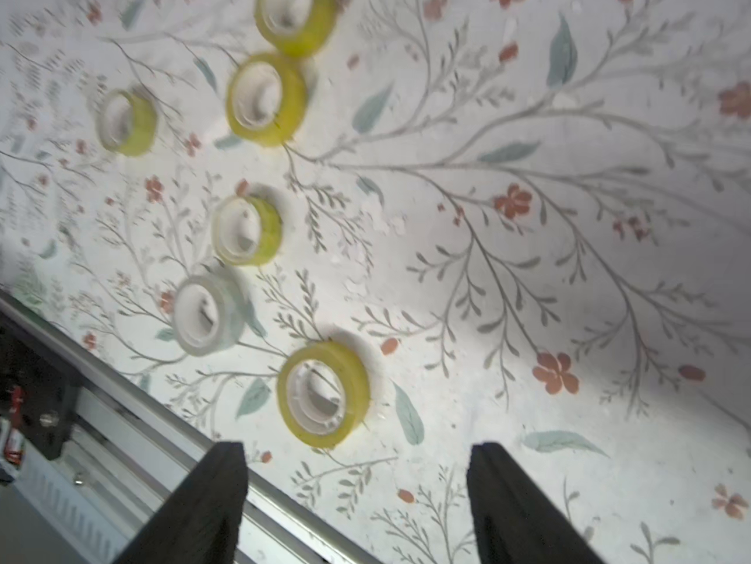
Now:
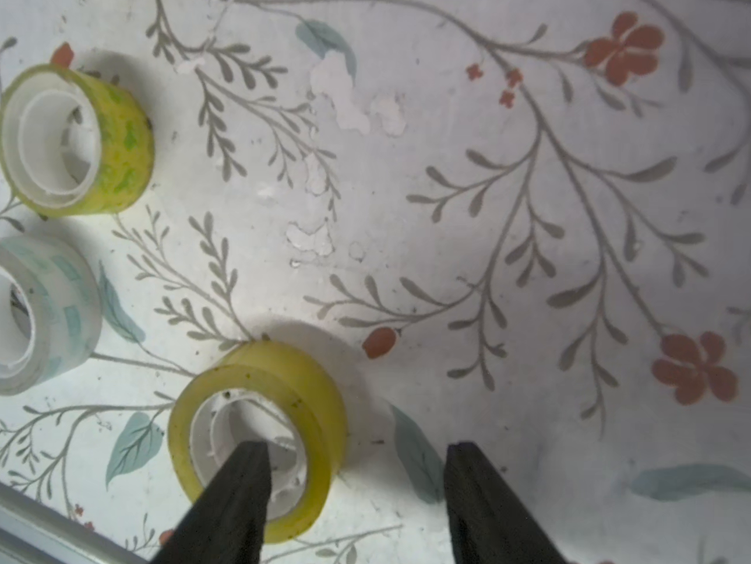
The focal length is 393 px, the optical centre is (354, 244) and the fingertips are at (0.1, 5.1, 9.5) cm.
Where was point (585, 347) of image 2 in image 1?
[497, 357]
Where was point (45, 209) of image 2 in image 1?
[228, 262]
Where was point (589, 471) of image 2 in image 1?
[501, 430]
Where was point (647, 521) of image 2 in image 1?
[533, 464]
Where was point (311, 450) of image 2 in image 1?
[347, 399]
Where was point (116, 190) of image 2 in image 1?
[262, 254]
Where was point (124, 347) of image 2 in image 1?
[255, 339]
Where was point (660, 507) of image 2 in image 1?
[540, 456]
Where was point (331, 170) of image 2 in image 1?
[369, 251]
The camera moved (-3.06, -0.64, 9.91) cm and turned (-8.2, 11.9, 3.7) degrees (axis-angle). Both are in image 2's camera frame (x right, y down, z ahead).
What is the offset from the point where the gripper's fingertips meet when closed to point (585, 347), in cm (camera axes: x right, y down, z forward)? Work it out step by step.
In image 1: (497, 357)
Lens distortion: small
Corrected for the turn = (497, 357) rotated by (8.2, -11.9, -3.7) degrees = (412, 288)
Shift in x = 412 - 585 = -173 px
Pixels from centre = 412 - 354 = 58 px
Depth = (focal length · move right - pixels from centre · move ahead) / shift = (393 · (-3.06) - 58 · 9.91) / (-173) = (-1202.58 - 574.78) / (-173) = -1777.36 / (-173) = 10.3 cm
Right of the camera ≈ 6.1 cm
Down from the camera ≈ 2.5 cm
From the fingertips = (right, down, depth) - fingertips = (6.1, 2.5, 10.3) - (0.1, 5.1, 9.5) = (6.0, -2.6, 0.8) cm
Would closing now pinch that exact spot? no
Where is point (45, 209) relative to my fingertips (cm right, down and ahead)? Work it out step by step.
In image 1: (228, 262)
Lens distortion: small
Corrected for the turn = (228, 262) rotated by (8.2, -11.9, -3.7) degrees = (129, 216)
Shift in x = 129 - 45 = 84 px
Pixels from centre = 129 - 354 = -225 px
Depth = (focal length · move right - pixels from centre · move ahead) / shift = (393 · (-3.06) - (-225) · 9.91) / 84 = (-1202.58 - (-2229.75)) / 84 = 1027.17 / 84 = 12.2 cm
Right of the camera = (x - centre x) · depth / focal length = (45 - 354) · 12.2 / 393 = -9.6 cm
Down from the camera = (y - centre y) · depth / focal length = (209 - 244) · 12.2 / 393 = -1.1 cm
From the fingertips = (right, down, depth) - fingertips = (-9.6, -1.1, 12.2) - (0.1, 5.1, 9.5) = (-9.7, -6.2, 2.7) cm
Would closing now pinch that exact spot? no
